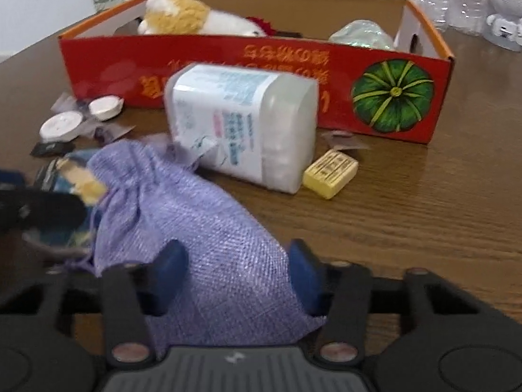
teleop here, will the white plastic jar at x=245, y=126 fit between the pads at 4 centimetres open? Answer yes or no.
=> no
